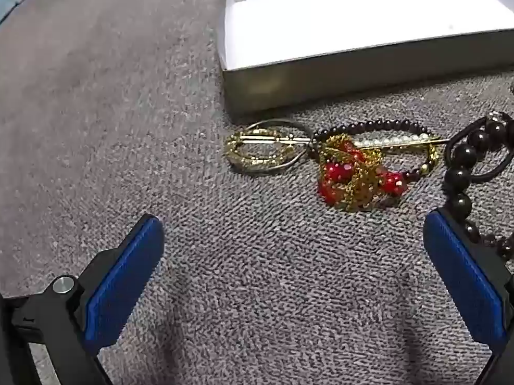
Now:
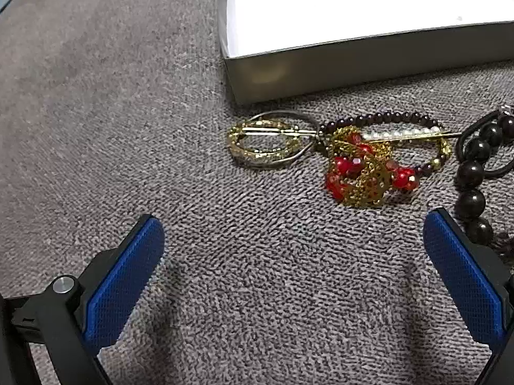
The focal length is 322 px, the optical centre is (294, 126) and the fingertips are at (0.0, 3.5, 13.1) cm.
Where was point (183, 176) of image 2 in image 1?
[184, 182]
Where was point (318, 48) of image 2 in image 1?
[313, 60]
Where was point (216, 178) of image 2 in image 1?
[215, 183]
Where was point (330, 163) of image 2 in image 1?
[322, 169]
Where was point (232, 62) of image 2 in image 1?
[229, 74]
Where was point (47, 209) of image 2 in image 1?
[54, 213]
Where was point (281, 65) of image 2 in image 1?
[278, 76]
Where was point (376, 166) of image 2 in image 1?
[365, 172]
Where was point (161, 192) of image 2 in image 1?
[163, 196]
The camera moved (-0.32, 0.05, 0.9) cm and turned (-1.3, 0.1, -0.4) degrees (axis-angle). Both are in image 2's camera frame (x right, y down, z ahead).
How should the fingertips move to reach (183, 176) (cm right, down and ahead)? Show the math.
Match in image 1: (184, 182)
Lens distortion: small
With the camera's turn undone = (184, 182) rotated by (1.3, -0.1, 0.4) degrees = (183, 174)
Shift in y = 174 − 176 = -2 px, too small to triangulate
Estimated depth ≈ 15.9 cm
Right of the camera ≈ -5.8 cm
Down from the camera ≈ 2.6 cm
Offset = (right, down, depth) − fingertips = (-5.8, 2.6, 15.9) − (0.0, 3.5, 13.1) = (-5.8, -0.9, 2.8) cm
If I closed now, would that point be between the fingertips? no
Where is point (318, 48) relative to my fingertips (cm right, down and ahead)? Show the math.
Match in image 1: (313, 60)
Lens distortion: small
With the camera's turn undone = (313, 60) rotated by (1.3, -0.1, 0.4) degrees = (313, 52)
Shift in x = 313 − 318 = -5 px, too small to triangulate
Estimated depth ≈ 16.9 cm
Right of the camera = (x − centre x) × depth ÷ focal length = (318 − 294) × 16.9 ÷ 322 = 1.3 cm
Down from the camera = (y − centre y) × depth ÷ focal length = (48 − 126) × 16.9 ÷ 322 = -4.1 cm
Offset = (right, down, depth) − fingertips = (1.3, -4.1, 16.9) − (0.0, 3.5, 13.1) = (1.3, -7.6, 3.8) cm
If I closed now, would that point be between the fingertips? no
